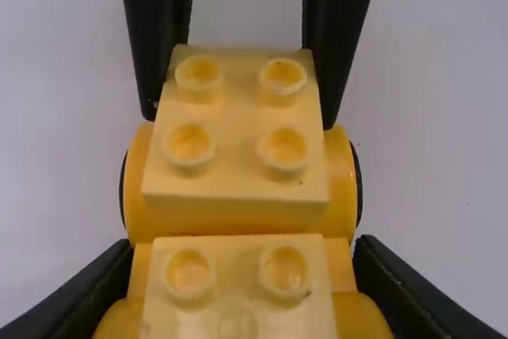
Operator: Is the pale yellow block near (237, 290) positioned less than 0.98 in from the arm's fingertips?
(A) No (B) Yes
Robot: A
